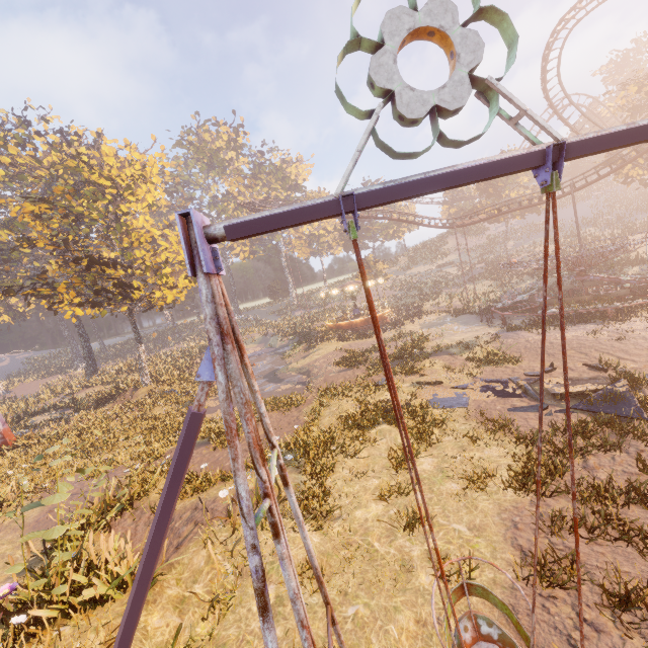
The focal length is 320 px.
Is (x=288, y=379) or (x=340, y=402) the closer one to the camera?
(x=340, y=402)

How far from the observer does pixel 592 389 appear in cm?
1084

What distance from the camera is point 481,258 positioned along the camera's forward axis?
57.1 meters

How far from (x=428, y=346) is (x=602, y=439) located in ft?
44.6

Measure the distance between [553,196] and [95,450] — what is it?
2190 cm

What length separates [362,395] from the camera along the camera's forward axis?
15.0 m

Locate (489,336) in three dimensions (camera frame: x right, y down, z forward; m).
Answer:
(10.31, 0.79, 20.19)

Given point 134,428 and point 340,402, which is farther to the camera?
point 134,428

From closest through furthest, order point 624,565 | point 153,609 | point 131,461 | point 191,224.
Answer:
point 191,224 → point 624,565 → point 153,609 → point 131,461

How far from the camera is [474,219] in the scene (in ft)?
115

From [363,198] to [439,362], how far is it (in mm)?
16781

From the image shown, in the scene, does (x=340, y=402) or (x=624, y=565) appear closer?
(x=624, y=565)

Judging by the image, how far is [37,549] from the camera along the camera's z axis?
971 cm

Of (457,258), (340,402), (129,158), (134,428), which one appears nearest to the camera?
(340,402)

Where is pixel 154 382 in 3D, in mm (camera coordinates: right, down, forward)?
(-15302, 5253, 29234)

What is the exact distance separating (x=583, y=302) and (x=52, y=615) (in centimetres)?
2670

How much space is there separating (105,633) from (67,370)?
65317mm

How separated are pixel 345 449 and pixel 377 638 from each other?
5276 millimetres

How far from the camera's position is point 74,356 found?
5797 cm

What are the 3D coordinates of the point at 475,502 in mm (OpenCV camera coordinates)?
(3489, 4119, 7469)

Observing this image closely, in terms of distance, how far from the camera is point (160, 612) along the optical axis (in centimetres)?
614

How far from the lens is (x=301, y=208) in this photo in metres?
2.17

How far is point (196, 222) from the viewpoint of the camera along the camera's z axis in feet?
6.93
